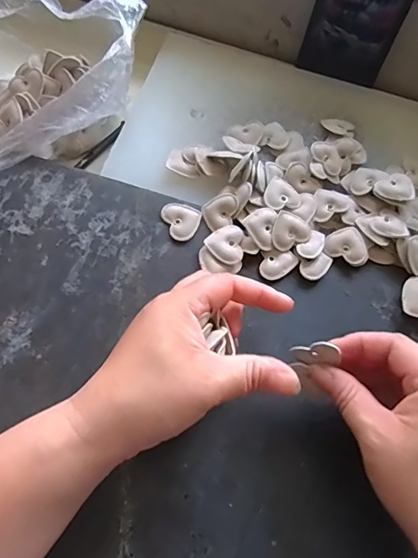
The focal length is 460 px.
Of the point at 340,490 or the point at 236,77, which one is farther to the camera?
the point at 236,77

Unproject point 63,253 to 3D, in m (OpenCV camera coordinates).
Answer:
(-0.112, -0.020, 0.356)

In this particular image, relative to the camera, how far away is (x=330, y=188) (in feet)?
1.299

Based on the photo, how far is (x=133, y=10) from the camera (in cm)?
30.6

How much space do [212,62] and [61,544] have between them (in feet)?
1.359

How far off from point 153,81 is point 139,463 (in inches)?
13.19

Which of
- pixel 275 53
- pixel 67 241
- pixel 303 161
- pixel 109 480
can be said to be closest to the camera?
pixel 109 480

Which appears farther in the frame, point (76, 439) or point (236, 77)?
point (236, 77)

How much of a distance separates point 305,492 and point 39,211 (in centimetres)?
28.2

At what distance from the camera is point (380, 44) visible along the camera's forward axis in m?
0.433

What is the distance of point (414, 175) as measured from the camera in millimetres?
413

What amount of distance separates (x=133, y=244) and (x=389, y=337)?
19.9 centimetres

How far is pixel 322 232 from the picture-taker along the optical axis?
0.383 m

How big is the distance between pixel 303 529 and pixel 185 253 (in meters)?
0.205

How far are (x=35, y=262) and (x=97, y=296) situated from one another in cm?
5.5

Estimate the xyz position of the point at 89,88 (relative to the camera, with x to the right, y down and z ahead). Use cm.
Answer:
(-9.0, -14.3, 33.6)

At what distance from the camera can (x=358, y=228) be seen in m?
0.377

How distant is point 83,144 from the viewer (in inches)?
16.36

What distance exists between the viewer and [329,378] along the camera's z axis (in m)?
0.295

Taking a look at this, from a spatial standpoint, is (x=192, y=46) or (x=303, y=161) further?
(x=192, y=46)

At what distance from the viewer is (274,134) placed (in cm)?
41.3

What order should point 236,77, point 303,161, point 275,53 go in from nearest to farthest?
point 303,161, point 236,77, point 275,53

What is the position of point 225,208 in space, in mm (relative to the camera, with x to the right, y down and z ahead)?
(13, -58, 371)
